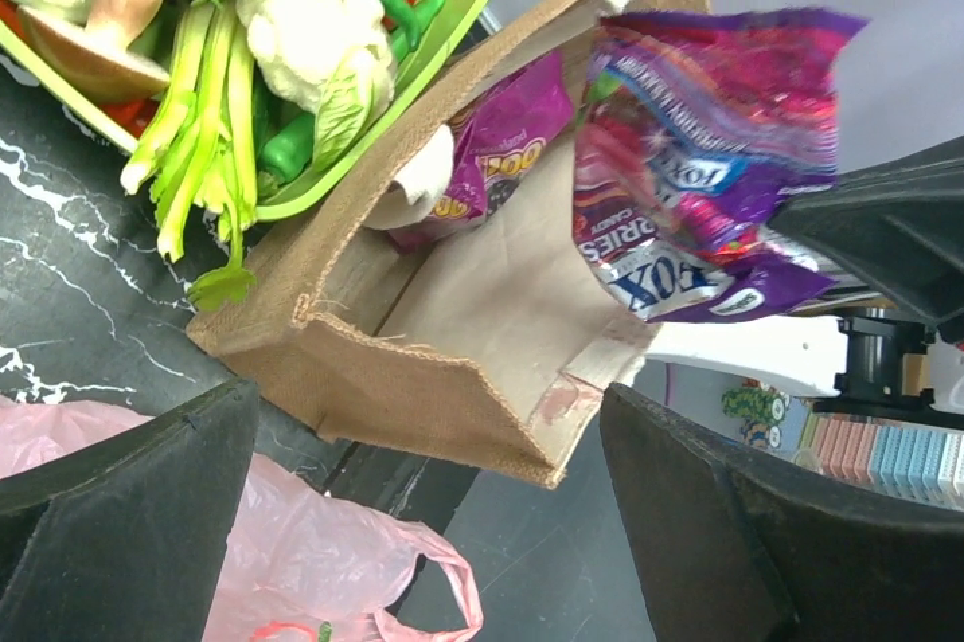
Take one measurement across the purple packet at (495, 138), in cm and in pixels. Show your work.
True size ≈ 18.4 cm
Opposite edges: (407, 250), (560, 57)
Size in pixels = √((560 - 407)² + (250 - 57)²) = 246 px
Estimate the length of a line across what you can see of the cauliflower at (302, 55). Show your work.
True size ≈ 9.1 cm
Opposite edges: (254, 55), (391, 55)
Size in pixels = 391 - 254 = 137 px
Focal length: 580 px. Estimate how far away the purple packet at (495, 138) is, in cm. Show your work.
Distance from the camera = focal length × true size / size in pixels = 580 × 18.4 / 246 = 43.4 cm
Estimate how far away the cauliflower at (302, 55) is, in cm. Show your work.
Distance from the camera = focal length × true size / size in pixels = 580 × 9.1 / 137 = 38.5 cm
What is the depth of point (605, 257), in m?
0.258
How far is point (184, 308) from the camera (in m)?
0.412
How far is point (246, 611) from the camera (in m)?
0.347
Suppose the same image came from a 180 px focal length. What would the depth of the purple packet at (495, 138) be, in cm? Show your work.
Distance from the camera = focal length × true size / size in pixels = 180 × 18.4 / 246 = 13.5 cm
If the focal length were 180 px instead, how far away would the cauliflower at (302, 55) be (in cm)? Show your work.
Distance from the camera = focal length × true size / size in pixels = 180 × 9.1 / 137 = 12.0 cm
